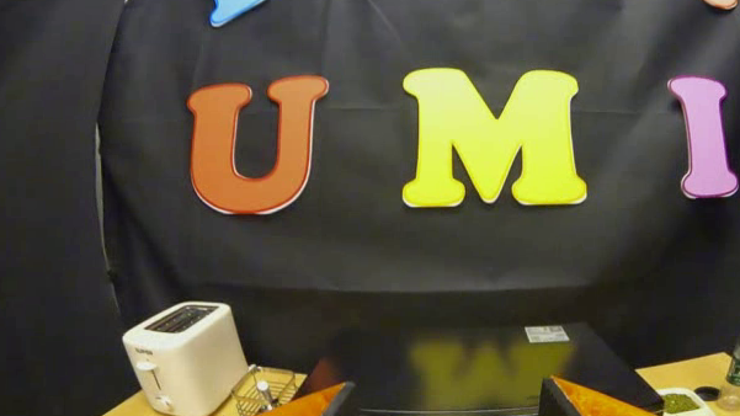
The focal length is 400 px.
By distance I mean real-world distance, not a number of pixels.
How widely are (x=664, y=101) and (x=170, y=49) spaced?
40.72 inches

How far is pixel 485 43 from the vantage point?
0.66m

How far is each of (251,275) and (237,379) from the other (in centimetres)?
22.1

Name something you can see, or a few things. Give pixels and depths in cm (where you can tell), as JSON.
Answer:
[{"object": "white toaster", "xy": [182, 358], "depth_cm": 46.4}, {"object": "electric oven", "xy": [459, 380], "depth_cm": 29.6}, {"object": "small wire basket", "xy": [260, 390]}]

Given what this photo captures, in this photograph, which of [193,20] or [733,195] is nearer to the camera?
[733,195]

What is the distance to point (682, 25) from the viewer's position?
1.774ft

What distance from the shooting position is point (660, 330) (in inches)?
22.72

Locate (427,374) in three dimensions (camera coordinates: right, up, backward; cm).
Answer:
(4.5, -16.6, -31.4)

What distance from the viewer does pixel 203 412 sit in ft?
1.55

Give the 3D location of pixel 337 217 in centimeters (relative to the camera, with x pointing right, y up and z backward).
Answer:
(-5.6, -1.8, -67.8)

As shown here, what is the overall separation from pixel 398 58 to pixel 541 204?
15.58 inches

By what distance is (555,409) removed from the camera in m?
0.10

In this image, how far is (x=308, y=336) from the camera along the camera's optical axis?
698mm

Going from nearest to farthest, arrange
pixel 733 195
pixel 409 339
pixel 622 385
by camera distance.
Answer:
pixel 622 385 < pixel 409 339 < pixel 733 195

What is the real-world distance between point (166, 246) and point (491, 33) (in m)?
0.80

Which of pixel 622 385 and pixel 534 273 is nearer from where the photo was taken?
pixel 622 385

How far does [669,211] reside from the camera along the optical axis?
1.850 ft

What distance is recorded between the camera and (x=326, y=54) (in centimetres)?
69.4
